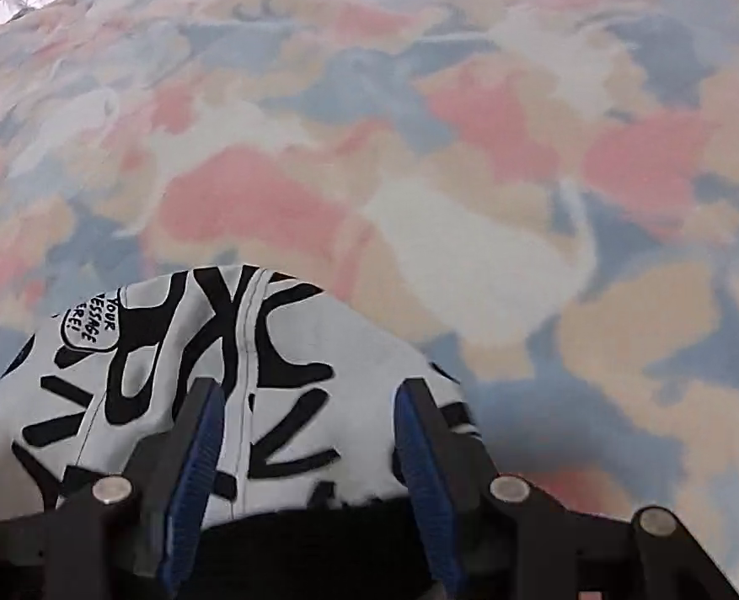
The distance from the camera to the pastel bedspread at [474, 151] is 11.4 in.
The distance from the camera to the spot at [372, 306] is 9.8 in.
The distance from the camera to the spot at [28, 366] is 9.1 in.
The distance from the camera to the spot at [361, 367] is 9.3 in.
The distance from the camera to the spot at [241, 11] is 17.3 in.
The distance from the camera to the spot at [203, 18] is 17.6 in.
